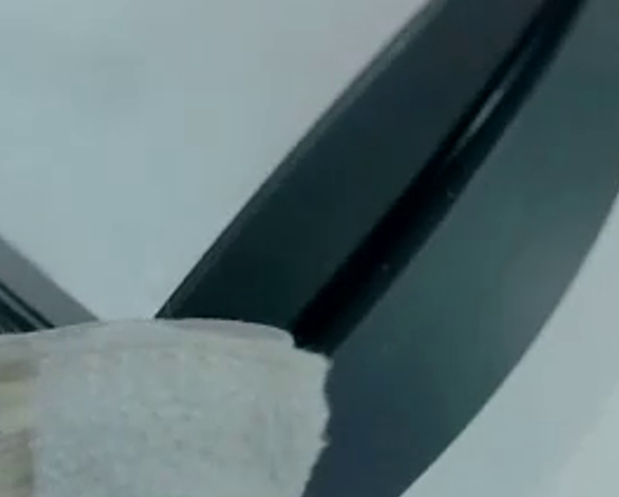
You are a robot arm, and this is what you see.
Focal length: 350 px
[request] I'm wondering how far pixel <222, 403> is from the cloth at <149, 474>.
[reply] about 2.2cm
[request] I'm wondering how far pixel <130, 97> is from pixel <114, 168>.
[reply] about 3.2cm
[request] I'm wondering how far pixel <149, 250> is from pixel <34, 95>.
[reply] about 9.4cm
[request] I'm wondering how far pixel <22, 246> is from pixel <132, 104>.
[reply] about 8.1cm
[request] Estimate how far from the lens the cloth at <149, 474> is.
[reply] about 5.6cm
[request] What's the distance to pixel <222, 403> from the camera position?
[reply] about 7.0cm
